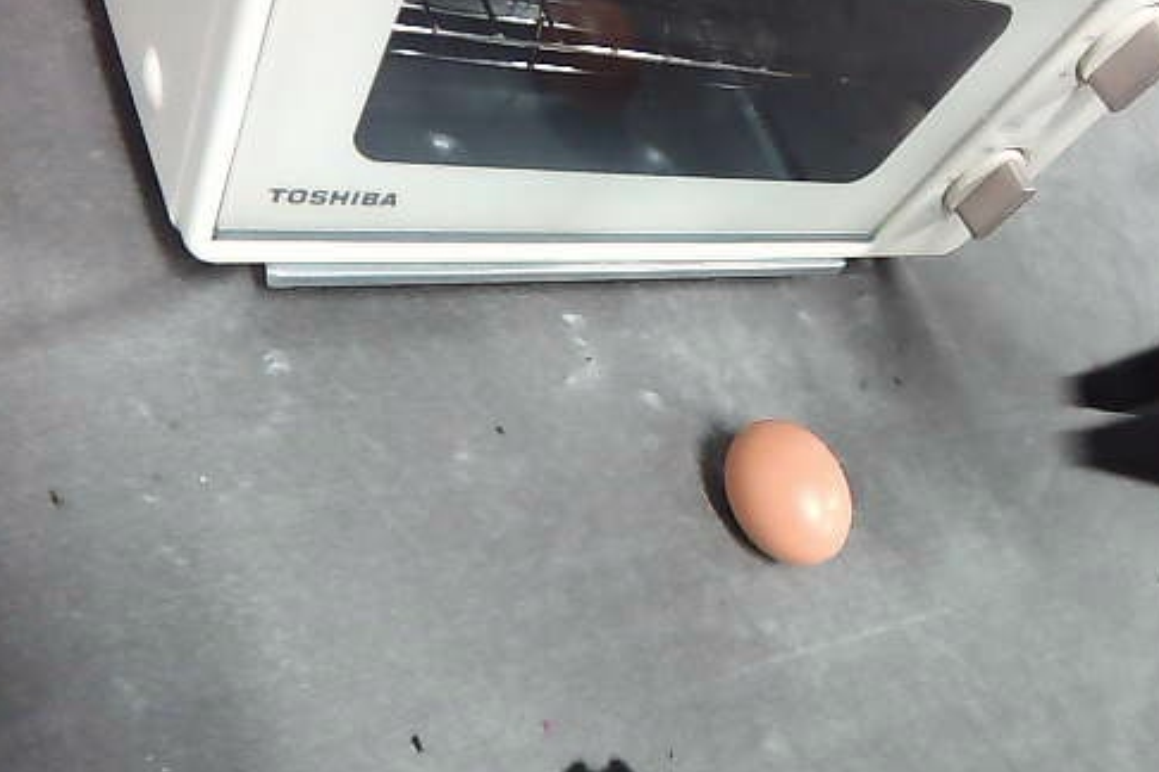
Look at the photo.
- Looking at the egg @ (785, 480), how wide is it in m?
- 0.048m
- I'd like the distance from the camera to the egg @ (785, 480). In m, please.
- 0.408m
